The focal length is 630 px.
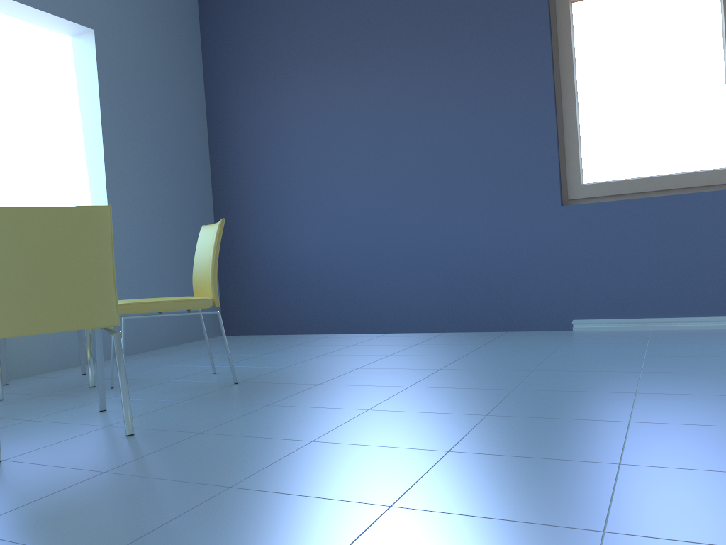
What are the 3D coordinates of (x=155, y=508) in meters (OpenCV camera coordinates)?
(-0.43, 0.49, 1.29)

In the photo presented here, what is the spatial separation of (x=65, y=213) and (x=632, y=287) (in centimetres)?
285

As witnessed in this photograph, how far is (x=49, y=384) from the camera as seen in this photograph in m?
2.99

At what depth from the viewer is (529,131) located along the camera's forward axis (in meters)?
3.63

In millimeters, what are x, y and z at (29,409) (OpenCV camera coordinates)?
(-1287, 527, 2427)

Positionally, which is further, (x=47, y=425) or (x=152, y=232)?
(x=152, y=232)

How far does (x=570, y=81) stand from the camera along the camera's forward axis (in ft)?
11.7

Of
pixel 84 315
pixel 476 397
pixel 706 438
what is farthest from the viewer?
pixel 476 397

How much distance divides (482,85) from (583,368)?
77.6 inches

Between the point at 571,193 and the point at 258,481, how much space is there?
9.04 feet

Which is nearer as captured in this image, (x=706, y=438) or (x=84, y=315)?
(x=706, y=438)

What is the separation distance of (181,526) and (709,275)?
119 inches

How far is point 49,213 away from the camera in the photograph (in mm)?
1776

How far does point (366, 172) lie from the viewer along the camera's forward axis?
410 centimetres

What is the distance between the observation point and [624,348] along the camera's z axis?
287 centimetres

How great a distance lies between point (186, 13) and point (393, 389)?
348 centimetres

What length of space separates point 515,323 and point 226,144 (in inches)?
95.6

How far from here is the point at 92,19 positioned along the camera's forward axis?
12.4 feet

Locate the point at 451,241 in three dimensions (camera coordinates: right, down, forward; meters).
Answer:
(0.55, -0.19, 3.87)

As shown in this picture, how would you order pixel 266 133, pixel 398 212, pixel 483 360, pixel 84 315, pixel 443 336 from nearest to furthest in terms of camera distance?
pixel 84 315 < pixel 483 360 < pixel 443 336 < pixel 398 212 < pixel 266 133

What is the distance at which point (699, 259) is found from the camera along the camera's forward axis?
10.8 ft

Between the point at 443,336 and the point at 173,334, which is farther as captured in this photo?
the point at 173,334

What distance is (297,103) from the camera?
431cm
